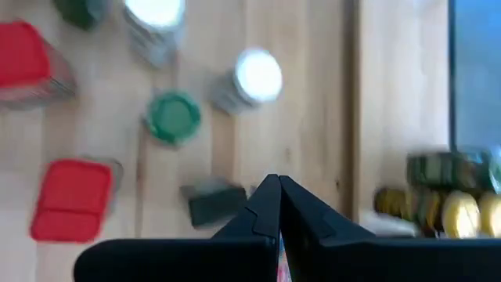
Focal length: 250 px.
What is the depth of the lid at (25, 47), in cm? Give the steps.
True size: about 4.7 cm
Opposite edges: (25, 22), (25, 84)
Size in the image = 84 - 22 = 62 px
Distance = focal length * true size / size in the image = 250 * 4.7 / 62 = 19.0 cm
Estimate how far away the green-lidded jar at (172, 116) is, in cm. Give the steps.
True size: about 4.2 cm
Opposite edges: (150, 102), (196, 131)
Size in the image = sqrt((196 - 150)^2 + (131 - 102)^2) = 54 px
Distance = focal length * true size / size in the image = 250 * 4.2 / 54 = 19.4 cm
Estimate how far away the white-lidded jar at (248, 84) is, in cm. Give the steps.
True size: about 4.5 cm
Opposite edges: (231, 71), (269, 101)
Size in the image = sqrt((269 - 231)^2 + (101 - 71)^2) = 48 px
Distance = focal length * true size / size in the image = 250 * 4.5 / 48 = 23.4 cm
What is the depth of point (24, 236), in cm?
25.5
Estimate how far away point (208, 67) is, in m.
0.327
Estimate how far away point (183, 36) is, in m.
0.316
